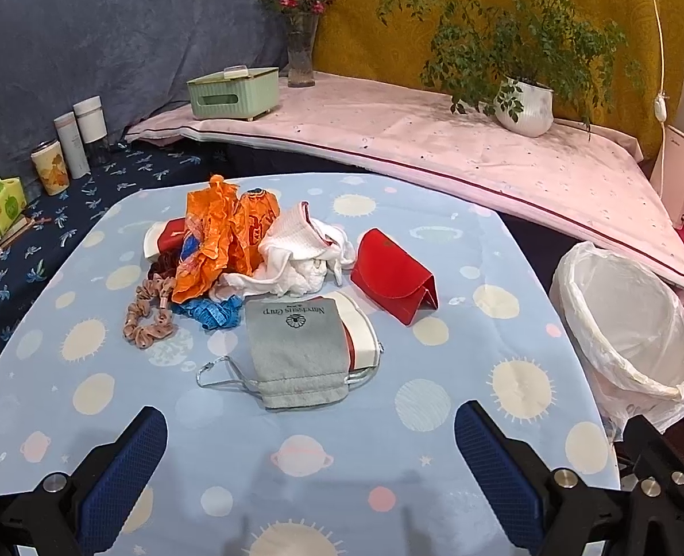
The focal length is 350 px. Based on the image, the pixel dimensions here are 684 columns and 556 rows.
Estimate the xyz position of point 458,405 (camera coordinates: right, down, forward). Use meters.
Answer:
(0.098, 0.103, 0.267)

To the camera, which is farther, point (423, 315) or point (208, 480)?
point (423, 315)

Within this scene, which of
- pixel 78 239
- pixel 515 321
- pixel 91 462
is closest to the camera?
pixel 91 462

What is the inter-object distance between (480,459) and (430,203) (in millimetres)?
469

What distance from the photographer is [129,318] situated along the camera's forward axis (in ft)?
1.052

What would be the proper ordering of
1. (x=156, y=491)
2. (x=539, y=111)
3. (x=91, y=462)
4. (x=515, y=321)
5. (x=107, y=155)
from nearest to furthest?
1. (x=91, y=462)
2. (x=156, y=491)
3. (x=515, y=321)
4. (x=539, y=111)
5. (x=107, y=155)

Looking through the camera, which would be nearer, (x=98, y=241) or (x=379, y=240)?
(x=379, y=240)

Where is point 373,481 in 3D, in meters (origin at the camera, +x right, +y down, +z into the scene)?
(0.025, 0.143, 0.220)

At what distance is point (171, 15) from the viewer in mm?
765

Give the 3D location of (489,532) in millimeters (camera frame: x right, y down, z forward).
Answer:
(109, 175, 185)

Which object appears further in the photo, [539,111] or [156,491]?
[539,111]

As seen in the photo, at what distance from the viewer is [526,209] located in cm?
48.7

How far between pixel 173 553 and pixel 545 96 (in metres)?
1.029

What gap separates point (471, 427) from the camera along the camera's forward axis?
9.7cm

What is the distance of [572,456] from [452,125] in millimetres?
730

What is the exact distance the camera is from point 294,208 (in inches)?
13.65

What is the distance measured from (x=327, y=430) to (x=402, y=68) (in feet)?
3.985

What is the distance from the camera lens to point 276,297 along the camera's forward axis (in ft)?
1.174

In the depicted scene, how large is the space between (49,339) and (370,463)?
38.4 cm

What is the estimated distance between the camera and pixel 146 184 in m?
0.668

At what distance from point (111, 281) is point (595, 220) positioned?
2.336 feet

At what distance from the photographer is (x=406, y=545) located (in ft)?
0.600

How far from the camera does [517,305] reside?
35.4cm
